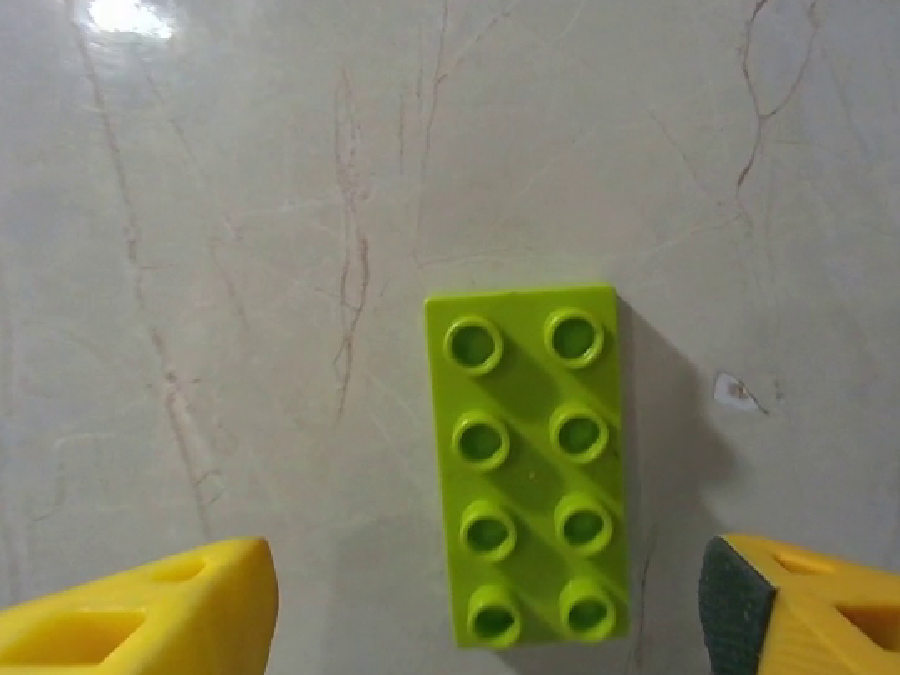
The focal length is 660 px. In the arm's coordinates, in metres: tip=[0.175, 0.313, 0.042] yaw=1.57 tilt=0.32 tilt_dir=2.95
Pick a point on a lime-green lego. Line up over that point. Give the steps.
Lime-green lego: pixel (531, 466)
Spot straight below the gripper: (484, 527)
Error right in the picture: about 0.008 m
Error up in the picture: about 0.009 m
Picture right, in the arm's axes = (cos(yaw), sin(yaw)) = (cos(1.57), sin(1.57)) = (0.001, 1.000)
Picture up, in the arm's axes = (-sin(yaw), cos(yaw)) = (-1.000, 0.001)
Move = error right * picture right + error up * picture up = 0.008 * (0.001, 1.000) + 0.009 * (-1.000, 0.001) = (-0.009, 0.008) m
New position = tip + move = (0.175, 0.313) + (-0.009, 0.008) = (0.166, 0.321) m
Length of the move = sqrt((-0.009)^2 + 0.008^2) = 0.012 m
Lined up already (within 0.02 m)? 0.012 < 0.02, so yes
